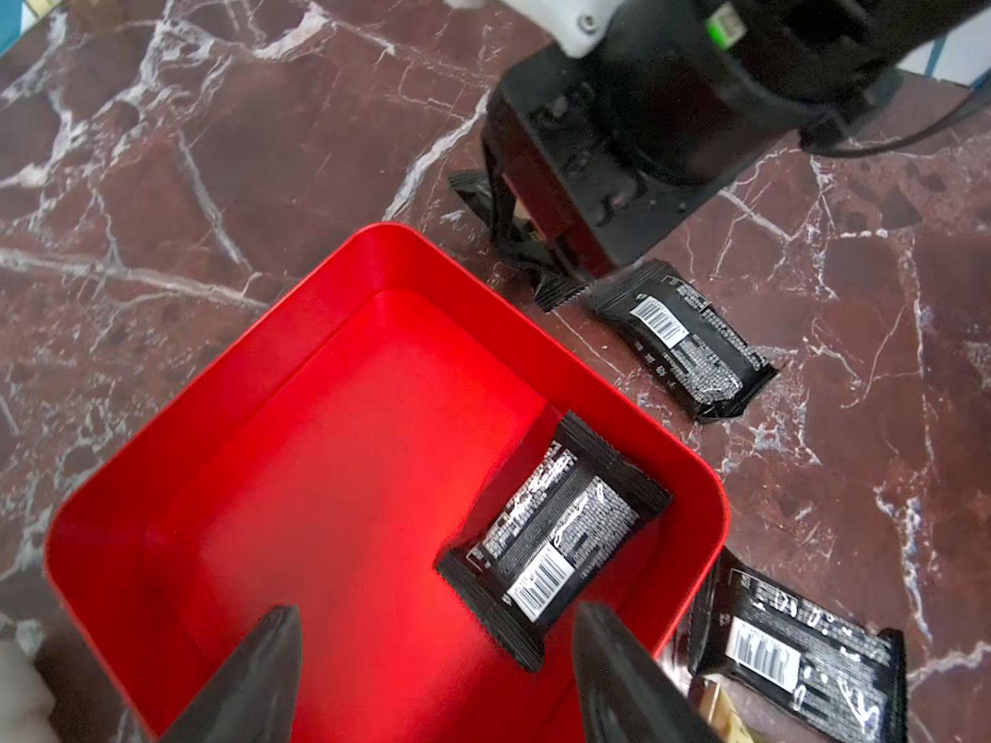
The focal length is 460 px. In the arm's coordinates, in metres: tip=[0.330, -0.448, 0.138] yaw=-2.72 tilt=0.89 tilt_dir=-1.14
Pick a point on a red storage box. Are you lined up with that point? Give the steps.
Red storage box: at (101, 523)
Going straight down, the gripper lands at: (437, 600)
Offset right in the image ≈ -0.135 m
Offset up in the image ≈ 0.027 m
Image right, in the arm's axes = (cos(yaw), sin(yaw)) = (cos(-2.72), sin(-2.72)) = (-0.912, -0.409)
Image up, in the arm's axes = (-sin(yaw), cos(yaw)) = (0.409, -0.912)
Move = offset right × image right + offset up × image up = -0.135 × (-0.912, -0.409) + 0.027 × (0.409, -0.912) = (0.134, 0.031) m
Target = tip + move = (0.330, -0.448) + (0.134, 0.031) = (0.464, -0.417) m
Length of the move = √(0.134² + 0.031²) = 0.138 m
Lined up (within 0.02 m)? 0.138 ≥ 0.02, so no
